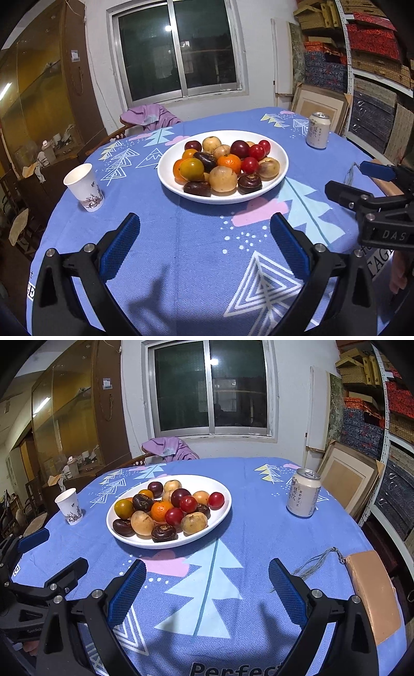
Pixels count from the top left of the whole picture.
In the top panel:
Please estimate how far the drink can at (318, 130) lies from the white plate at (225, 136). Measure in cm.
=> 25.2 cm
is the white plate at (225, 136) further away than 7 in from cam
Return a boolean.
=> True
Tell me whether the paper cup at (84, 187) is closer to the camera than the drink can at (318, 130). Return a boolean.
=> True
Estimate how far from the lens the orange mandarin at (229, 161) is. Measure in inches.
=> 10.8 in
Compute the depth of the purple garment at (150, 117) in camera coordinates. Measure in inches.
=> 40.7 in
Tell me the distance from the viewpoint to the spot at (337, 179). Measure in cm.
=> 24.6 cm
